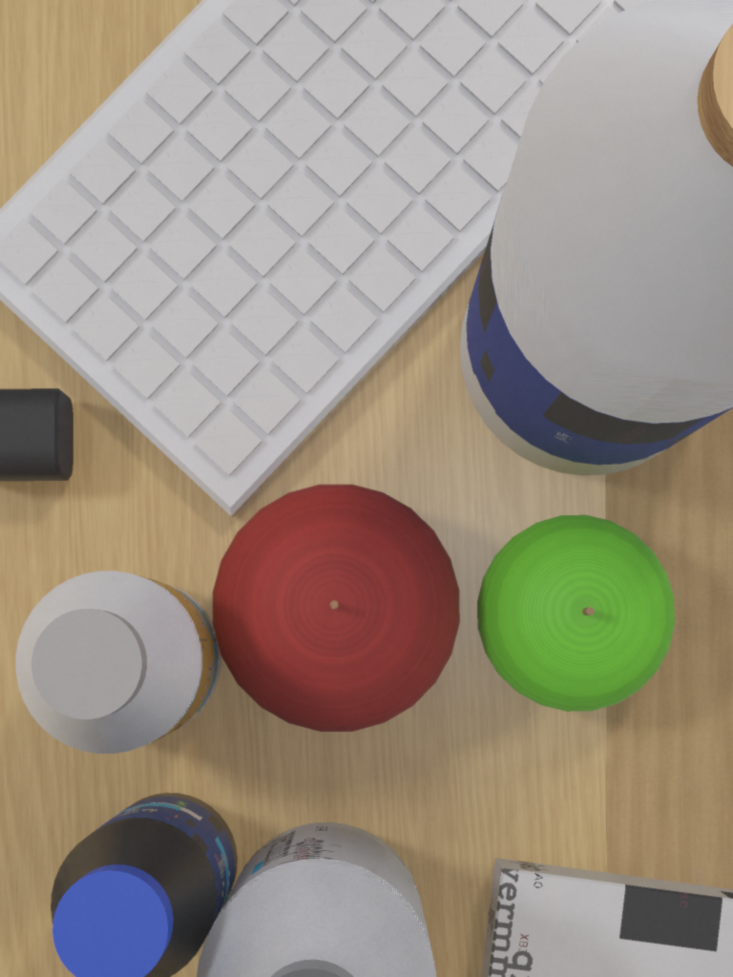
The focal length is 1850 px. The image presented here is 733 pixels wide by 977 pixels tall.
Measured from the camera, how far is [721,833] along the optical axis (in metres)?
0.626

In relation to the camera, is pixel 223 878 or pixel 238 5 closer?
pixel 223 878

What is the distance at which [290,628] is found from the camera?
0.561 meters

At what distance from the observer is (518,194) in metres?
0.407

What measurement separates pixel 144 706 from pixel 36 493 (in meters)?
0.137

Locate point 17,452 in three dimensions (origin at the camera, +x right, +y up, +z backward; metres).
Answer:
(-0.114, 0.012, -0.603)

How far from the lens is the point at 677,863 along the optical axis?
62.6 cm

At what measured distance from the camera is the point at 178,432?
2.044ft

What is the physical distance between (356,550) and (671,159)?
0.229m

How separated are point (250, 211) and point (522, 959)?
0.264m

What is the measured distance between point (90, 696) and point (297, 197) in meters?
0.206

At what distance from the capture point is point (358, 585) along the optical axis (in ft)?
1.840

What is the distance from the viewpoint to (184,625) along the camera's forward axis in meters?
0.539

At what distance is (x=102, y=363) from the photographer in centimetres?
62.5

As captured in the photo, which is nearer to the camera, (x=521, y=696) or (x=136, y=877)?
(x=136, y=877)

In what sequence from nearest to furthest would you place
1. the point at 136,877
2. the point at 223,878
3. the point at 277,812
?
the point at 136,877 → the point at 223,878 → the point at 277,812

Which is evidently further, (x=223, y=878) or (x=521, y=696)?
(x=521, y=696)

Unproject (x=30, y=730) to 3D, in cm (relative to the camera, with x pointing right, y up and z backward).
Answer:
(-11.5, -8.3, -63.0)

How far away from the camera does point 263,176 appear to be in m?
0.627

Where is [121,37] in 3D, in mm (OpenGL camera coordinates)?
(-86, 159, -649)

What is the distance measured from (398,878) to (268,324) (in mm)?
190

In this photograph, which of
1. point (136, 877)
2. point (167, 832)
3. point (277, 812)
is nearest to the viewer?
point (136, 877)

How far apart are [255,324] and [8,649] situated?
0.140 meters
